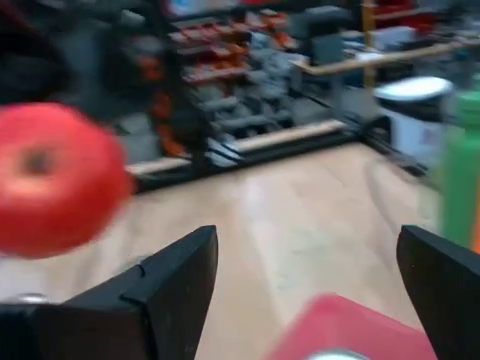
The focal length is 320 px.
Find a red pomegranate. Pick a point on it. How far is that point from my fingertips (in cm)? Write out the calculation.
Where the fingertips would meet: at (306, 237), depth ≈ 10.9 cm
Red pomegranate: at (43, 179), depth ≈ 12.3 cm
Forward = object depth - fingertip depth = 12.3 - 10.9 = 1.4 cm
Right of the fingertips ≈ -10.0 cm
Down from the fingertips ≈ -1.9 cm
Total distance = sqrt(forward^2 + right^2 + down^2) = sqrt(1.4^2 + (-10.0)^2 + (-1.9)^2) = 10.3 cm
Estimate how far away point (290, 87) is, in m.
2.29
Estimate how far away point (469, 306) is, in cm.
7.0
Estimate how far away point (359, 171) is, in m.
0.61
